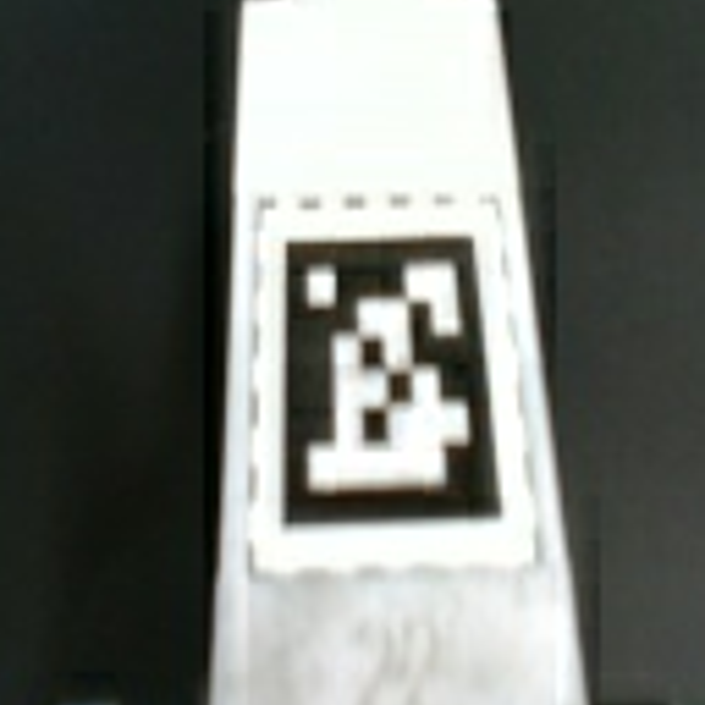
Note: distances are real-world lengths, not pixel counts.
Input: The spot at [619, 476] from the spot at [663, 614], distance?
Output: 1.4 cm
Input: Along the viewing direction, how far away is the spot at [641, 8]?
Output: 18.0 cm
Input: So how much further back is the spot at [619, 476] than the spot at [57, 691], then?
Output: 2.1 cm
Input: How far are the spot at [107, 129] and the spot at [112, 162] from each other?
Output: 0.5 cm
Input: Is the camera more than 28 cm away from the spot at [112, 162]?
Output: no
Input: distance camera the spot at [134, 19]
Output: 16.4 cm
Input: Taking 31 cm as the threshold, is the spot at [663, 614] beyond it from the camera?
Output: no
Input: The spot at [641, 8] to the spot at [134, 19], how far?
Output: 10.2 cm
